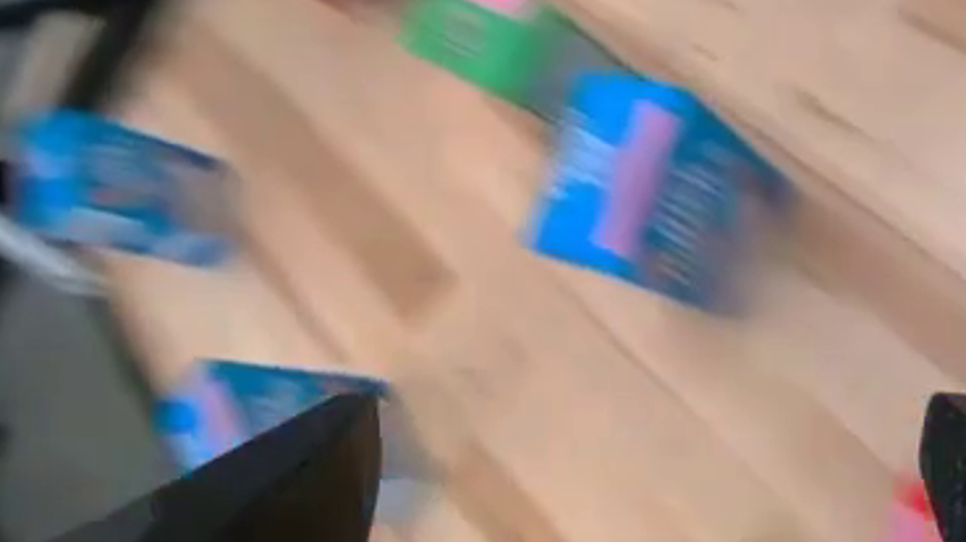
[request] Tell me if the blue cereal box at 124,189 is wider than 4 centimetres. Answer yes or no.
[reply] Yes
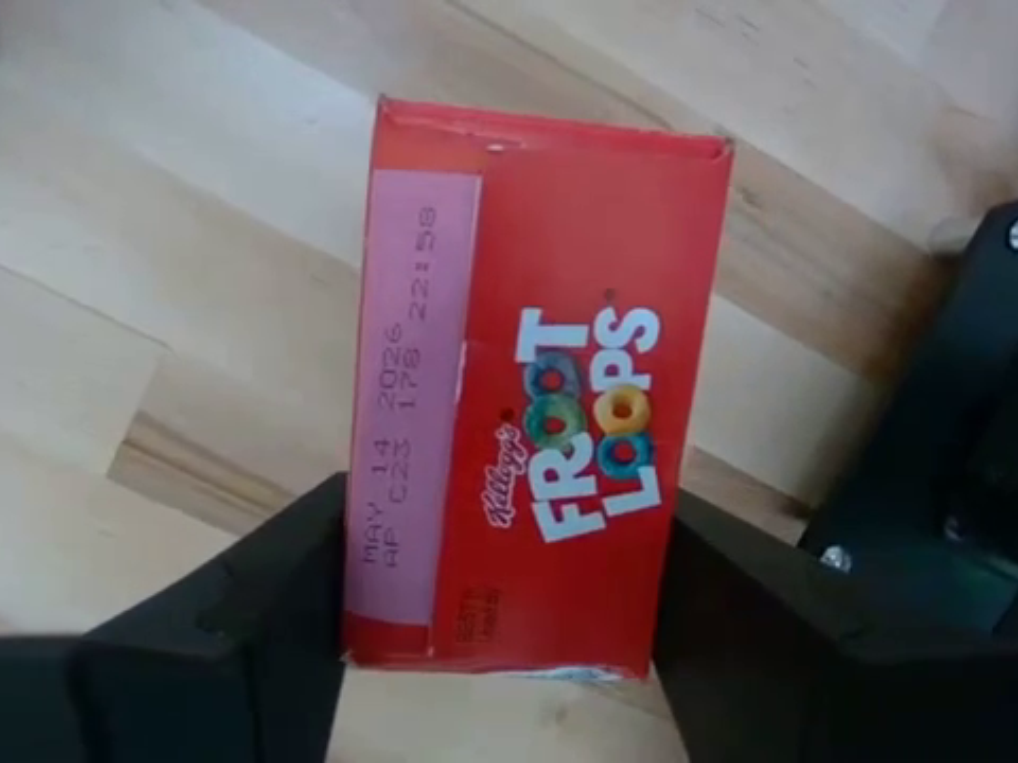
[request] Tell me if the box at 543,219 is wider than 2.6 centimetres. Answer yes or no.
[reply] Yes
